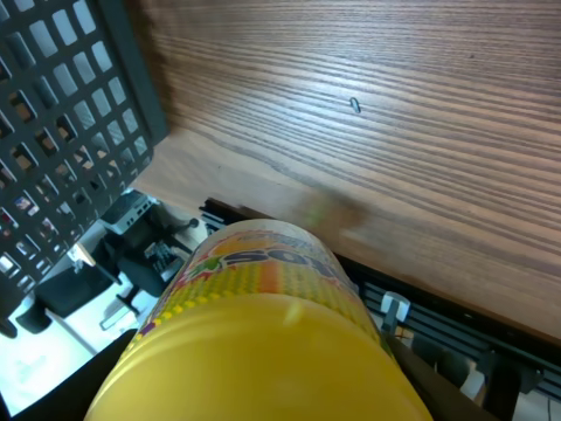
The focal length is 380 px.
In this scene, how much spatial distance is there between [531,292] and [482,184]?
11.4 cm

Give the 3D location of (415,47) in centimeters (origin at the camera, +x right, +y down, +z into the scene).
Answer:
(8.4, -10.1, 23.9)

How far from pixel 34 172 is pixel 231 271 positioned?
31.3cm

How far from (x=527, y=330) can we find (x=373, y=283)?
14.0 centimetres

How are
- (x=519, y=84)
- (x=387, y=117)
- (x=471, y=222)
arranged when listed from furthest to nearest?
(x=471, y=222), (x=387, y=117), (x=519, y=84)

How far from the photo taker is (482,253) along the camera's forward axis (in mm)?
320

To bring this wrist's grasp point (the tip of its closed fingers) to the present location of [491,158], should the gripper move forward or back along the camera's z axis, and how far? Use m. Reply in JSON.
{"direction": "forward", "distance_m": 0.166}

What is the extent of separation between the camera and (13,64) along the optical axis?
0.28m

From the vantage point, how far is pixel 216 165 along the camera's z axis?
0.46 meters

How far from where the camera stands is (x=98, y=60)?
34.5cm

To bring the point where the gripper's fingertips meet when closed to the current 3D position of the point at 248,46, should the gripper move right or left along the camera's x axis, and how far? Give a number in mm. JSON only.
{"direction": "left", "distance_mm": 22}

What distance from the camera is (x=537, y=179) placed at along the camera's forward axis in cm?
25.3

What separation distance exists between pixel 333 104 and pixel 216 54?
118 mm

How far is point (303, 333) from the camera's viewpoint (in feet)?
0.22

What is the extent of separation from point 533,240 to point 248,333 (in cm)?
29.0

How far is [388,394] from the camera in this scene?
6.5 cm

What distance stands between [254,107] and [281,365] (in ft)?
1.04

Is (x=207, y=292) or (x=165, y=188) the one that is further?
(x=165, y=188)

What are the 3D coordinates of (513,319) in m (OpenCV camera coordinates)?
(0.210, 0.099, 0.352)

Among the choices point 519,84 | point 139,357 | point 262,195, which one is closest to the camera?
point 139,357

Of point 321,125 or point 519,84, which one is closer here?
point 519,84

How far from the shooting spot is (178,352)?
0.06 meters

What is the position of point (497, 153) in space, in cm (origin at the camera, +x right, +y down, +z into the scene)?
(14.3, -3.7, 25.6)

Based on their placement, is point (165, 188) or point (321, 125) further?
point (165, 188)

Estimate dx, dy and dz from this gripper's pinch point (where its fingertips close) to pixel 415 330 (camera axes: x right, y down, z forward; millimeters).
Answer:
(150, 94, 320)

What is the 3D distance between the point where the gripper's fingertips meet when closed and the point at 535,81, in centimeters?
21.8

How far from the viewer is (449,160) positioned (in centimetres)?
28.0
